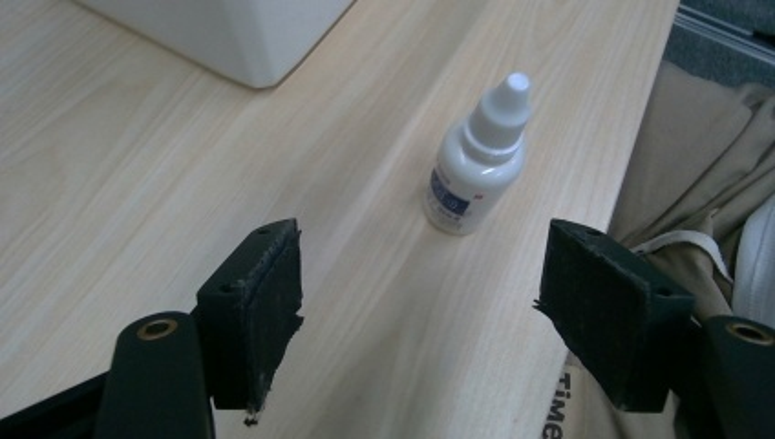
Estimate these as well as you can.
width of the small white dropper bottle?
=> The small white dropper bottle measures 0.029 meters across.
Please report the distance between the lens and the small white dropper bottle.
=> Seen from the camera, the small white dropper bottle lies at a depth of 0.137 meters.
